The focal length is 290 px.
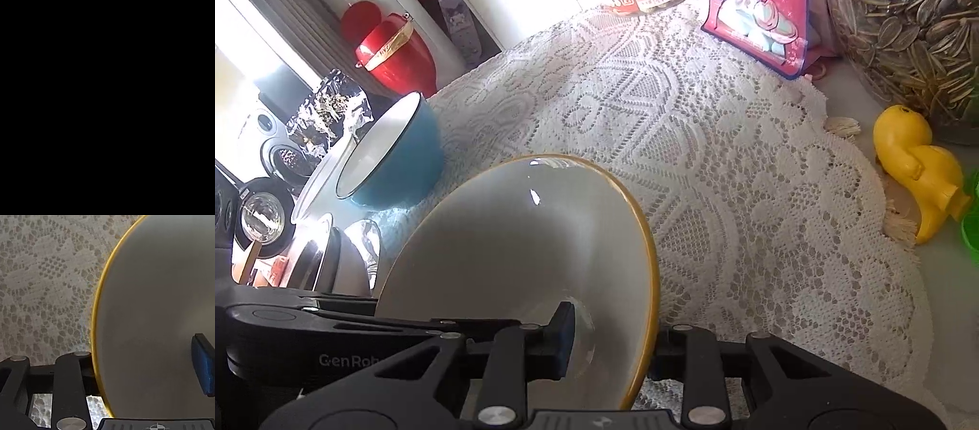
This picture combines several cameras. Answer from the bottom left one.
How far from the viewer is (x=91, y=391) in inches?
4.03

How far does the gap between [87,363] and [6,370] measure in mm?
29

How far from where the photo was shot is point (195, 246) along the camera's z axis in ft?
0.443

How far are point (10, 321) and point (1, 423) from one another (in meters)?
0.115

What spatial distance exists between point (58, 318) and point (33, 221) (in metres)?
0.070

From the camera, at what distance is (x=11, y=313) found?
0.571 ft

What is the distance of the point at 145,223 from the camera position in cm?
11.4

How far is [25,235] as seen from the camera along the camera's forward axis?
0.185 m

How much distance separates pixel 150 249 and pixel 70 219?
0.091m

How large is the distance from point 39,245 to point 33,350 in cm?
6.8

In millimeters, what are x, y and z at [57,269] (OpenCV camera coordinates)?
(-32, -33, 183)

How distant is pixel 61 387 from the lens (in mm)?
86

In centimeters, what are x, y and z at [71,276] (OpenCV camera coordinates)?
(-2.3, -2.9, 18.2)

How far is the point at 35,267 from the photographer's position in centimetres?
18.1

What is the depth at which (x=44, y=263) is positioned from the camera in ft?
0.597

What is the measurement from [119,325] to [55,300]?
0.075 meters

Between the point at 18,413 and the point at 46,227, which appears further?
the point at 46,227

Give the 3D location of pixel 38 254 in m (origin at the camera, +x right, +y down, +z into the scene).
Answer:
(-0.046, -0.042, 0.183)

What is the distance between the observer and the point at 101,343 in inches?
4.14
